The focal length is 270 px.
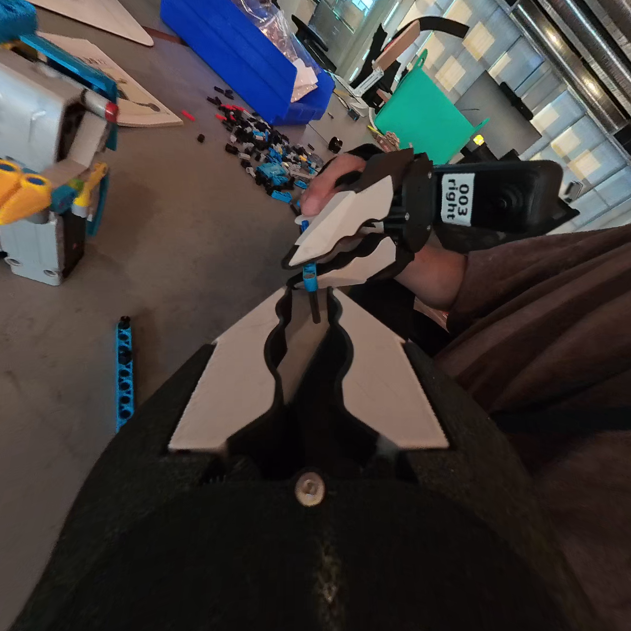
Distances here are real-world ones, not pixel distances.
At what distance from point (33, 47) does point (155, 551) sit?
0.621 ft

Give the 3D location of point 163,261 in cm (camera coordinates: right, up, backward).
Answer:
(-12.6, 4.5, -22.4)

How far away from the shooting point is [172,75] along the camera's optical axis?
1.310 feet

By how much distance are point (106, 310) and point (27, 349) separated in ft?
0.143

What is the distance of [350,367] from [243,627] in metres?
0.058

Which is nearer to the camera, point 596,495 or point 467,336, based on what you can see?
point 596,495

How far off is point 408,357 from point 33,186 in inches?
5.50

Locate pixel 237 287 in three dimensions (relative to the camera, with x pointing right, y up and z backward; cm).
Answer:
(-7.4, 2.7, -25.7)

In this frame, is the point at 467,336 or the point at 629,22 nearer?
the point at 467,336

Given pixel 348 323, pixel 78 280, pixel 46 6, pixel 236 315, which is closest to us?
pixel 348 323

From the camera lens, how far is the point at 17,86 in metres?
0.099

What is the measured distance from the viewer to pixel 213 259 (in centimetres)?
25.6

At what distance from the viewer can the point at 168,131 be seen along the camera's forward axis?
321 mm

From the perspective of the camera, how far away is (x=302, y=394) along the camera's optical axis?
219 mm

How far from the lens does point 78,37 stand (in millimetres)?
316

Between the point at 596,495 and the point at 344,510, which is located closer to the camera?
the point at 344,510

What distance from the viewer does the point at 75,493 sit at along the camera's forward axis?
129mm

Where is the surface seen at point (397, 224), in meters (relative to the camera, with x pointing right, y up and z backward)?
(0.066, 0.073, -0.215)

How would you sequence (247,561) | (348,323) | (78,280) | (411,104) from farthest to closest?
(411,104) > (78,280) > (348,323) > (247,561)

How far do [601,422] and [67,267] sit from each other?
15.87 inches

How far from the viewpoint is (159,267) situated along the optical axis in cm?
21.9

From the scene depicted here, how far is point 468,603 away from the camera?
0.039 metres

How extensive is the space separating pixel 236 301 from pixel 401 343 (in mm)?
184
